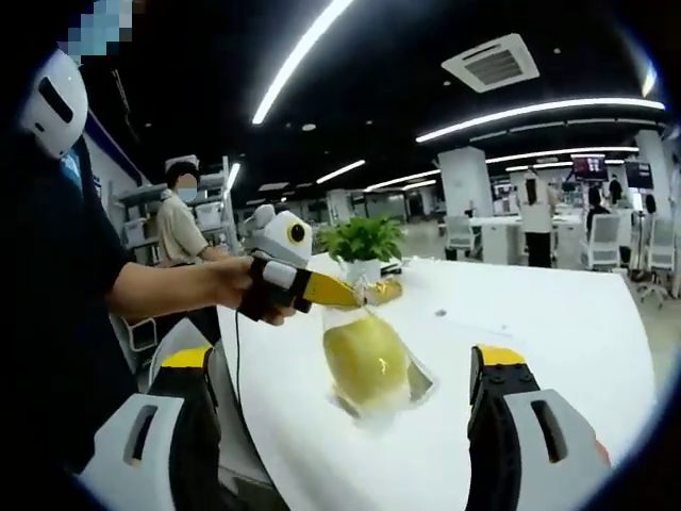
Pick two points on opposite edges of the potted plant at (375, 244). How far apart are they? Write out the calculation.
True size ≈ 29.3 cm
Edge pixels: (341, 260), (401, 233)
Size in pixels = √((401 - 341)² + (260 - 233)²) = 66 px
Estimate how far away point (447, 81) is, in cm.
222.0
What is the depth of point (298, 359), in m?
0.522
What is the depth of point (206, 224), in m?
2.094
